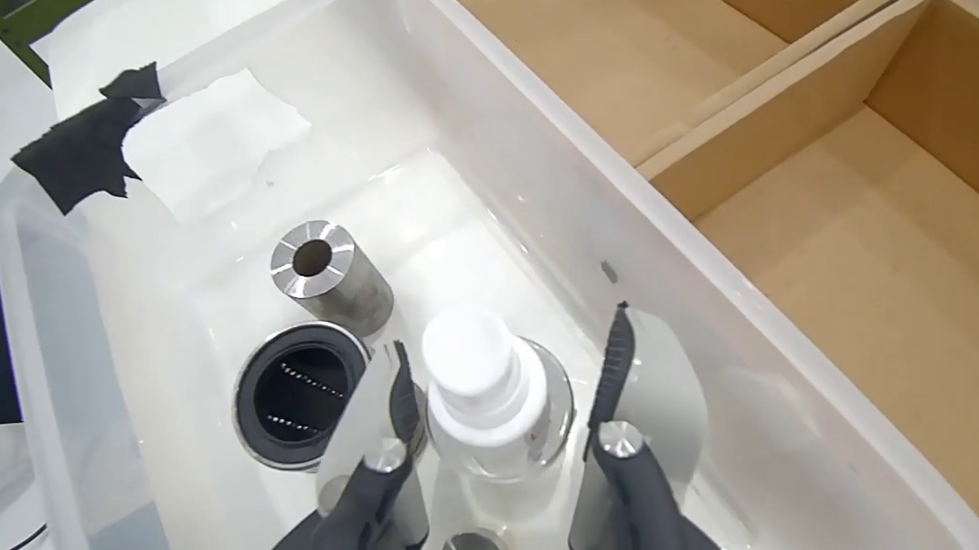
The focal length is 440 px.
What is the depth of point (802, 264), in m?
0.213
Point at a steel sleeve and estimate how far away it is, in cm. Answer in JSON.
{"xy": [326, 273], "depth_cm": 18.1}
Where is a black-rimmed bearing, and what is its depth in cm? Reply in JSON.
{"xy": [301, 403], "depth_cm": 16.6}
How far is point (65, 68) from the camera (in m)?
0.337
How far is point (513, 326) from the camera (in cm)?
22.1
